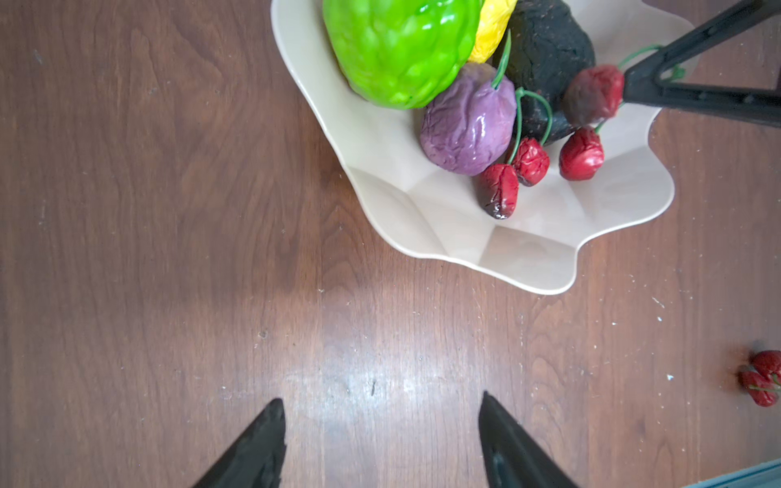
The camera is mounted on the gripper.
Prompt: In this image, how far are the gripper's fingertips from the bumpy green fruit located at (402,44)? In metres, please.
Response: Roughly 0.134 meters

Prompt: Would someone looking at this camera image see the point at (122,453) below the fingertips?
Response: Yes

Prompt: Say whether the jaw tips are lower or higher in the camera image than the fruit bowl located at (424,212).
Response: Lower

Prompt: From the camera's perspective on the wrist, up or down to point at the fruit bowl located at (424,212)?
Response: Up

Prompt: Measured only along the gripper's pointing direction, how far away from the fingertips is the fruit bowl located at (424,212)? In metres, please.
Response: Roughly 0.100 meters

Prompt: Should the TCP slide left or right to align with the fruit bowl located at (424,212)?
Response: Right

